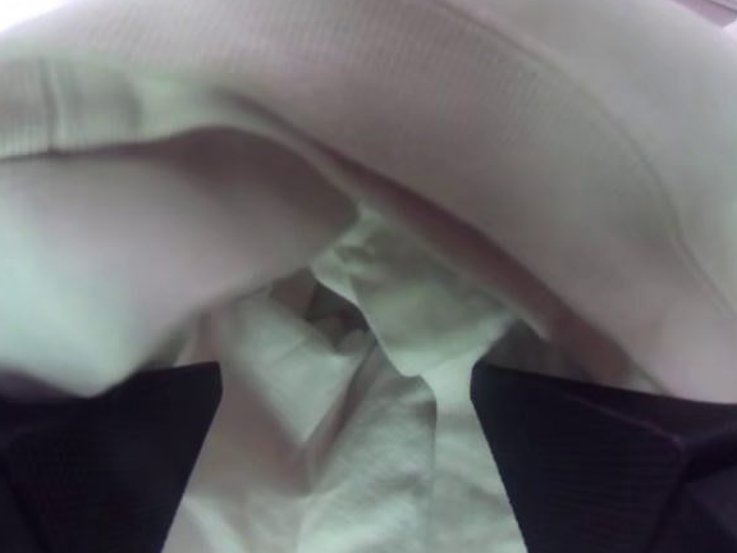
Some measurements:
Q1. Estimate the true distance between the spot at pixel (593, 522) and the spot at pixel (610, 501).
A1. 0.6 cm.

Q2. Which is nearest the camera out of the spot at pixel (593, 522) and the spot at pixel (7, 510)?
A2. The spot at pixel (7, 510).

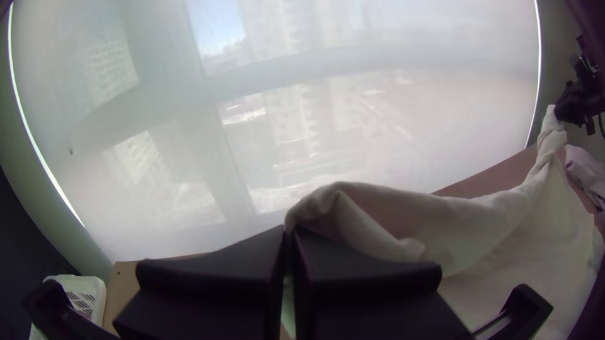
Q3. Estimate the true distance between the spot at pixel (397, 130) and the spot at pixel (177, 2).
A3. 51.1 cm.

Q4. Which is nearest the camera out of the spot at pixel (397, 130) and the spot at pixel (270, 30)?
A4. The spot at pixel (270, 30).

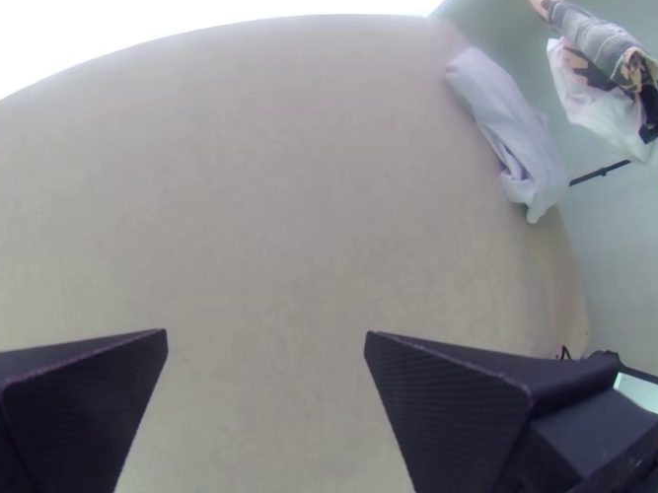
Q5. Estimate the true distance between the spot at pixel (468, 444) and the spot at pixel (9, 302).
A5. 30.7 cm.

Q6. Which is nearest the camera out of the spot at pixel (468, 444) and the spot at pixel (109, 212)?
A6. The spot at pixel (468, 444).

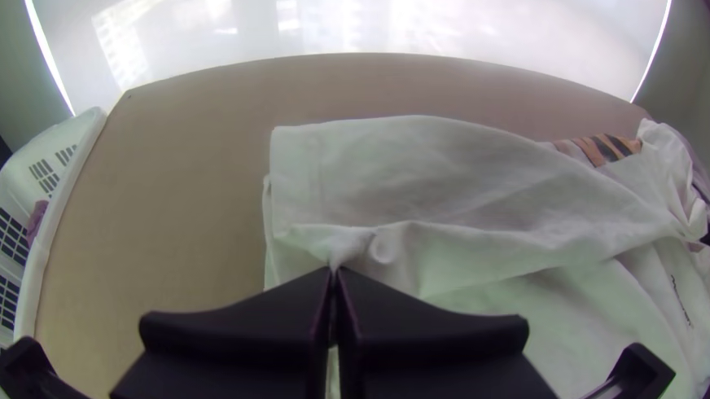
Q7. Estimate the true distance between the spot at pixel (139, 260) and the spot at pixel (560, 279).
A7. 29.1 cm.

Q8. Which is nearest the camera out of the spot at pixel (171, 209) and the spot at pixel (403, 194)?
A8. The spot at pixel (403, 194).

